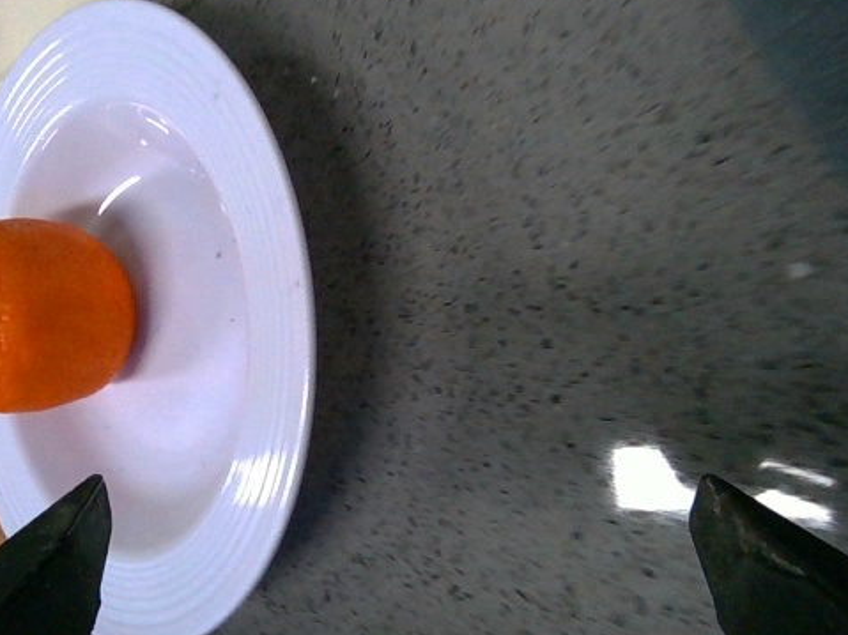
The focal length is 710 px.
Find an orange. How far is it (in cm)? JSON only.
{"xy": [22, 326], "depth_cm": 23.3}
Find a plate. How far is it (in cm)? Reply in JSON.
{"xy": [124, 131], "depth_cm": 25.8}
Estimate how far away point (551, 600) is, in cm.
17.6
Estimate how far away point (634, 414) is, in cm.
16.1
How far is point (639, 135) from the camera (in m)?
0.160
